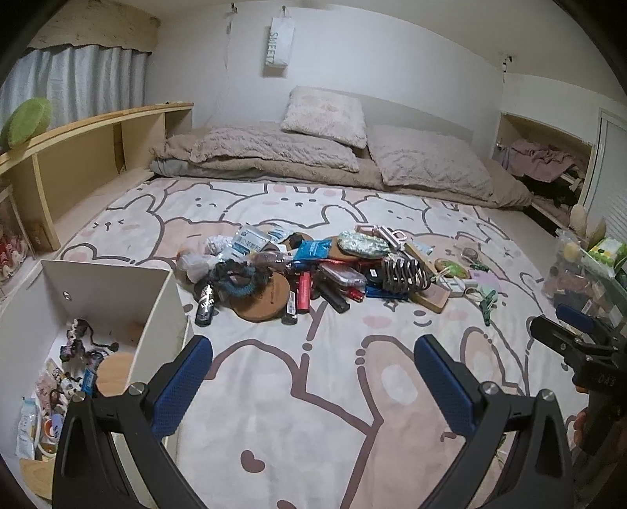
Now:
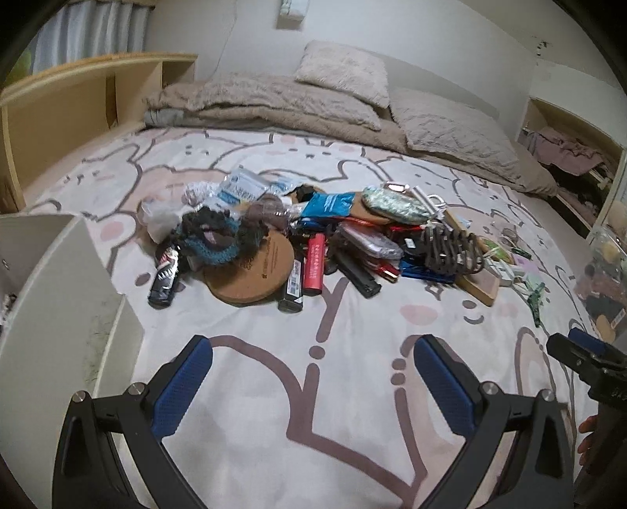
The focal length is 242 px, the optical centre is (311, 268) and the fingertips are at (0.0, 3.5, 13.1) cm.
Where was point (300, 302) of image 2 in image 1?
[295, 317]
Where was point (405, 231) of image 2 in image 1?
[369, 264]
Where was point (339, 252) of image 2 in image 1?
[320, 284]
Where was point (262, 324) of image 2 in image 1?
[272, 332]
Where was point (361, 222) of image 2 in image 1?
[335, 262]
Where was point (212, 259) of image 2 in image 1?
[237, 293]
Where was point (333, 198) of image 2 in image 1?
[316, 245]
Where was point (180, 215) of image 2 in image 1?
[210, 264]
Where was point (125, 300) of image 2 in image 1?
[189, 324]
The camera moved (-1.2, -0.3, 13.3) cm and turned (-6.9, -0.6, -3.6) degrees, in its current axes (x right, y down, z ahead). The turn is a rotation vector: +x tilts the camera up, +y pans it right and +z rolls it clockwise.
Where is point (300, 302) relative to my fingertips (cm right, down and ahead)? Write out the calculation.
Same point in image 1: (295, 317)
Lens distortion: too large to triangulate
Depth by eye ≈ 22.7 cm
Right of the camera = (x − centre x) × depth / focal length = (300 − 311) × 22.7 / 242 = -1.0 cm
Down from the camera = (y − centre y) × depth / focal length = (302 − 268) × 22.7 / 242 = 3.2 cm
Offset = (right, down, depth) − fingertips = (-1.0, 3.2, 22.7) − (0.0, 3.5, 13.1) = (-1.0, -0.3, 9.6) cm
If I closed now, would that point be between the fingertips? no
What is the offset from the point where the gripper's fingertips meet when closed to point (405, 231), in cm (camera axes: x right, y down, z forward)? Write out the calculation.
Same point in image 1: (369, 264)
Lens distortion: too large to triangulate
Depth by eye ≈ 32.3 cm
Right of the camera ≈ 13.4 cm
Down from the camera ≈ -5.3 cm
Offset = (right, down, depth) − fingertips = (13.4, -5.3, 32.3) − (0.0, 3.5, 13.1) = (13.4, -8.8, 19.2) cm
If I closed now, would that point be between the fingertips? no
